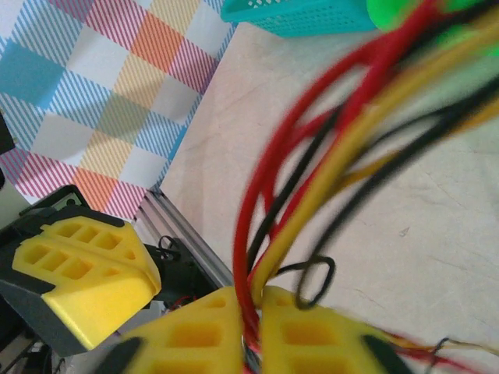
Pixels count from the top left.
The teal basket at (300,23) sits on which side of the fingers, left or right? Right
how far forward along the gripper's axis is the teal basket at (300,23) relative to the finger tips 40.3 cm
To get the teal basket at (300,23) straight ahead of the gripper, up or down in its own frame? Up
